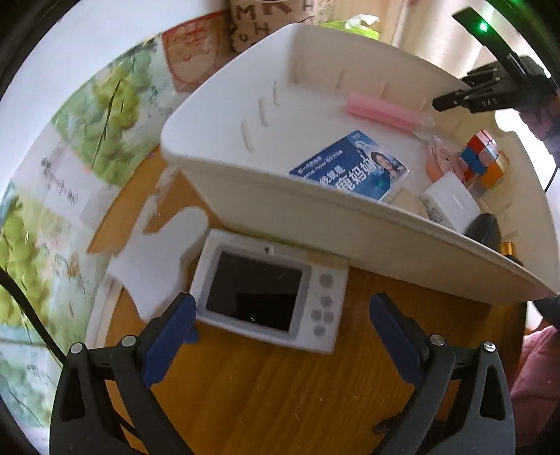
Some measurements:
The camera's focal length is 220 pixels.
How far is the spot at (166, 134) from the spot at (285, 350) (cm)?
~14.3 centimetres

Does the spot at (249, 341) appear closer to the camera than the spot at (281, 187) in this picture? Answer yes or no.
no

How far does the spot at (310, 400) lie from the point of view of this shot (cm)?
~11.4 centimetres

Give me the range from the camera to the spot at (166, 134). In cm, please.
~8.1 centimetres

